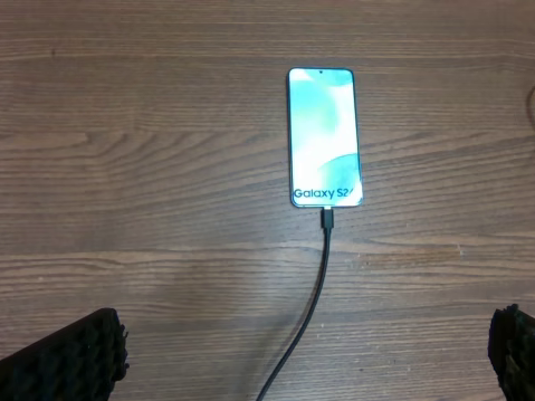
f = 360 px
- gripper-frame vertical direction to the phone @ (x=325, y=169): down
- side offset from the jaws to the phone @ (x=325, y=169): 27 mm right
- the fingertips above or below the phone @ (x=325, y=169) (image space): below
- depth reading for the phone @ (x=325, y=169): 388 mm
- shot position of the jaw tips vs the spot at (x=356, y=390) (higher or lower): higher
